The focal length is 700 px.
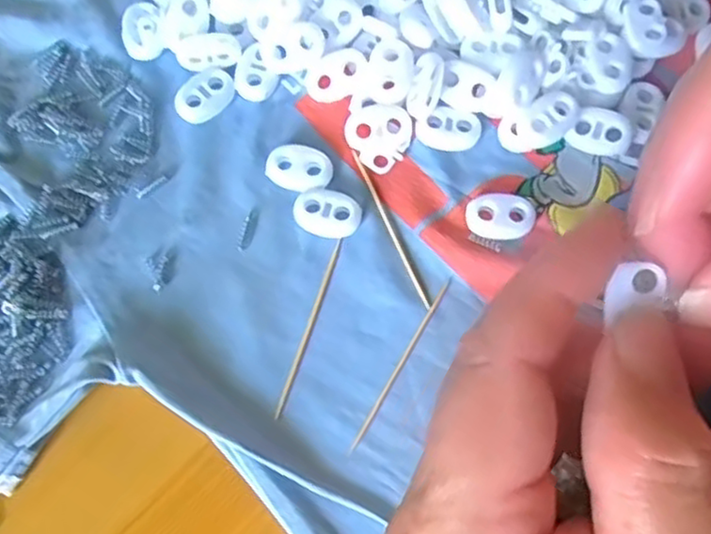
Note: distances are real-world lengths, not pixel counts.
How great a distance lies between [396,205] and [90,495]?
134 millimetres

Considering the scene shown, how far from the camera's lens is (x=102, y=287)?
0.758 ft

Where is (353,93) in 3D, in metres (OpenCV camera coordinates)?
(-0.001, -0.060, 0.244)

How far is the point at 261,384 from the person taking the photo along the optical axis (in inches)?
8.74

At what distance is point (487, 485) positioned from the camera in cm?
12.3

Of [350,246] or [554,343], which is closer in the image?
[554,343]

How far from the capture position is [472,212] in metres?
0.233

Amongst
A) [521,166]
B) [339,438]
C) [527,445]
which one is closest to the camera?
[527,445]

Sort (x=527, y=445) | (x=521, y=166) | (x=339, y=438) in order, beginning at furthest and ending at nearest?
(x=521, y=166)
(x=339, y=438)
(x=527, y=445)

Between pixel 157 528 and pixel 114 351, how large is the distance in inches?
2.20

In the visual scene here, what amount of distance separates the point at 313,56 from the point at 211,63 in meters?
0.036

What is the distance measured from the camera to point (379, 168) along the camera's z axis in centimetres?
24.2

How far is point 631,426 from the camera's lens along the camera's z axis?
0.126 metres

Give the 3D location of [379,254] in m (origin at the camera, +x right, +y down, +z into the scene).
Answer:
(0.008, -0.004, 0.233)

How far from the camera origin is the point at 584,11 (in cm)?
24.2

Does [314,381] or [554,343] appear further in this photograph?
[314,381]

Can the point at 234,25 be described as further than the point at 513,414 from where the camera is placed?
Yes

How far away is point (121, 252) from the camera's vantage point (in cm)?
23.6

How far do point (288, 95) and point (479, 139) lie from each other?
0.227 ft

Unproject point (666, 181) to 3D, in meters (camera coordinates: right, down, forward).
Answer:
(0.057, -0.016, 0.129)

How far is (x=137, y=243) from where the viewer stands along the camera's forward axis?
23.7 centimetres

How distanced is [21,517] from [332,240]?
5.09 inches

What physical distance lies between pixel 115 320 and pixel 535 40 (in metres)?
0.169
